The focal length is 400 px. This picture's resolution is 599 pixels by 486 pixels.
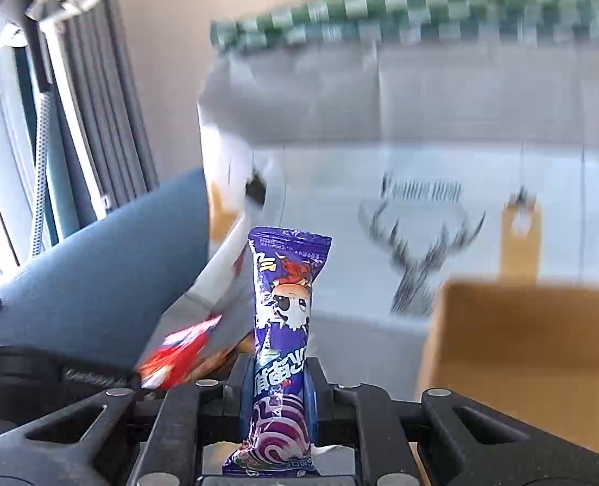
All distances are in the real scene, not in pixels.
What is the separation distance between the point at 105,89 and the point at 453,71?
81.1cm

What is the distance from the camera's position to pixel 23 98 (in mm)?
751

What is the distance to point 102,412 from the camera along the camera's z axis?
7.4 centimetres

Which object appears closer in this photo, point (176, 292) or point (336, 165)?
point (176, 292)

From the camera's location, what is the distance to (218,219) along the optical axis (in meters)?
0.507

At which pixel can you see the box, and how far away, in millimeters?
[555,357], 339 millimeters

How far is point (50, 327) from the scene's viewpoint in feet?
1.111

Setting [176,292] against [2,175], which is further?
[2,175]

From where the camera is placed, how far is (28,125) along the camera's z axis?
2.552 ft

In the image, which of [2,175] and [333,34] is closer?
[333,34]

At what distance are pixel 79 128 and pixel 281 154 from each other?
1.457 ft

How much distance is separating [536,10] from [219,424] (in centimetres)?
65.7

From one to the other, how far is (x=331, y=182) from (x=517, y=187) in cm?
29.3

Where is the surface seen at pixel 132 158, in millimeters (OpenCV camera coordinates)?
(-443, -231, 1005)

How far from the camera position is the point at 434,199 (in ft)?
1.908

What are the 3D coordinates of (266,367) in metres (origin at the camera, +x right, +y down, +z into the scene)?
(-0.010, 0.040, 0.126)

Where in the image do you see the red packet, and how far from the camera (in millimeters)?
(180, 351), 288 millimeters

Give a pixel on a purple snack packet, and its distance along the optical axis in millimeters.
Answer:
(284,319), 139 millimeters

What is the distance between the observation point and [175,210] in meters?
0.559

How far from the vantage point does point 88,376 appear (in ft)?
0.540
